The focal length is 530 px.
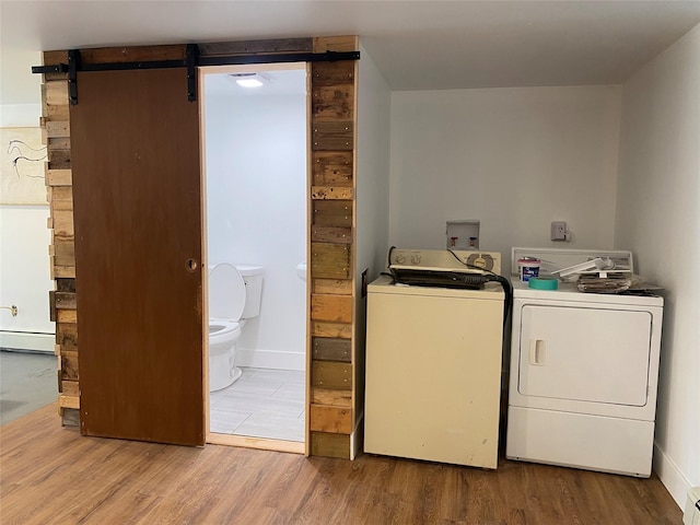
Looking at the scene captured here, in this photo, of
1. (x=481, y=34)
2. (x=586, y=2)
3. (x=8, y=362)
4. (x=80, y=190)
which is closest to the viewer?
(x=586, y=2)

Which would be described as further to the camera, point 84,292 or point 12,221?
point 12,221

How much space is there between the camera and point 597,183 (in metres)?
3.41

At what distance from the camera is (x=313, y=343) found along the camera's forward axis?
8.73ft

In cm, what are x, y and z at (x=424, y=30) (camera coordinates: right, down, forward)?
(33, -103, 235)

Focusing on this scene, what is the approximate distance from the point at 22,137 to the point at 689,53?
4.77 metres

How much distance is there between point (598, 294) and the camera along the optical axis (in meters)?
2.52

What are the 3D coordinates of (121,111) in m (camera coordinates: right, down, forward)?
(-1.18, -0.78, 2.73)

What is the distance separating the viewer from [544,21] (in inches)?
87.0

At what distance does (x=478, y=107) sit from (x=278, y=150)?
1479mm

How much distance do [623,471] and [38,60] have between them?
3773 mm

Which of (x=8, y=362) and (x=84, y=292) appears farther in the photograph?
(x=8, y=362)

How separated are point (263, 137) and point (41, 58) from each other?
151 cm

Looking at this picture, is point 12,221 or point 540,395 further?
point 12,221

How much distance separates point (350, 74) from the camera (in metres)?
2.49

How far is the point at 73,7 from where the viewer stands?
7.02ft

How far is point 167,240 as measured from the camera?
2738mm

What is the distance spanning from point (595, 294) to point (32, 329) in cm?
448

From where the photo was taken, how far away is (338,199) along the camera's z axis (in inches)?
101

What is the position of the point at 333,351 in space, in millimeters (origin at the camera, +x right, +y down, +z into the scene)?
(-85, 445, 2643)

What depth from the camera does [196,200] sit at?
269 centimetres

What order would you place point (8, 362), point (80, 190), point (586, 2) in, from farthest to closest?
point (8, 362), point (80, 190), point (586, 2)

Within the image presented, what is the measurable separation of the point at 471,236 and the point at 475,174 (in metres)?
0.42
